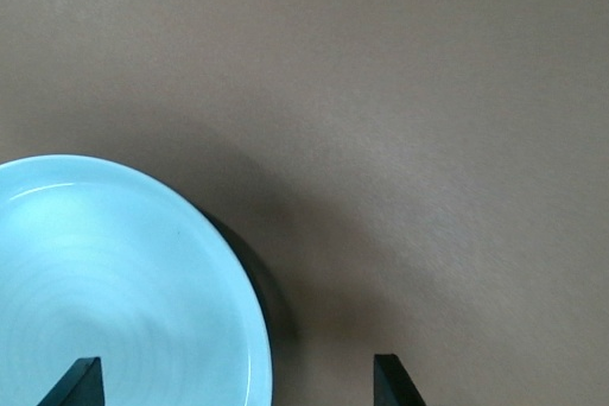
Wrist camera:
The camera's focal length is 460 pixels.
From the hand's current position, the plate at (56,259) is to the left.
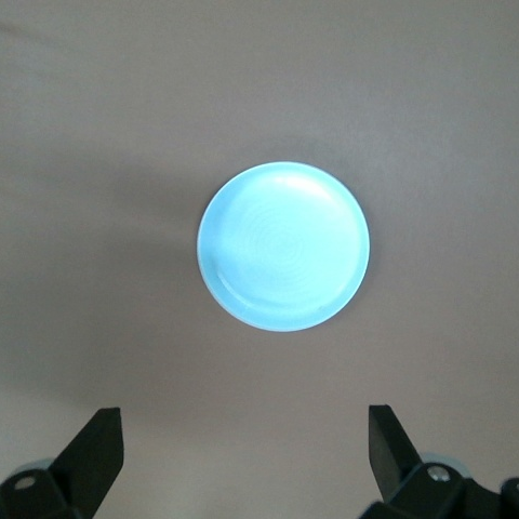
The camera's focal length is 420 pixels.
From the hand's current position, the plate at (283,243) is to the right.
